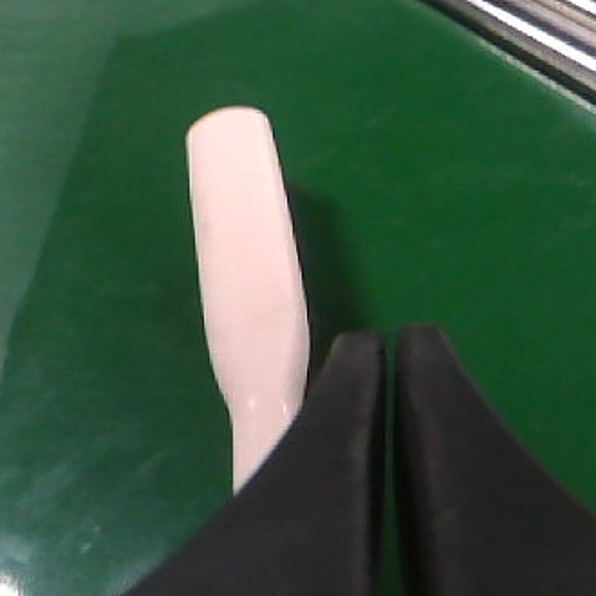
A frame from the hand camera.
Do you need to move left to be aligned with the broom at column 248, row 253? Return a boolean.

True

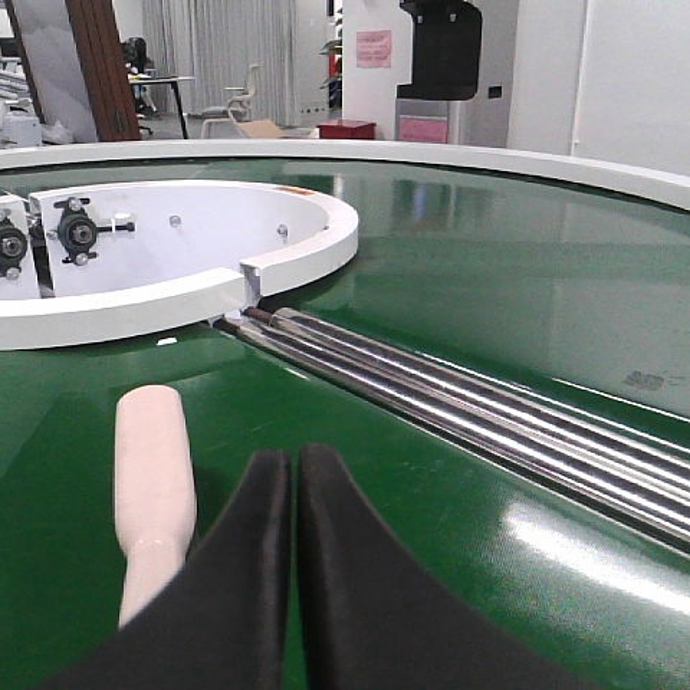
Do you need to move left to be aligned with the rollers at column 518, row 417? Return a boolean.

False

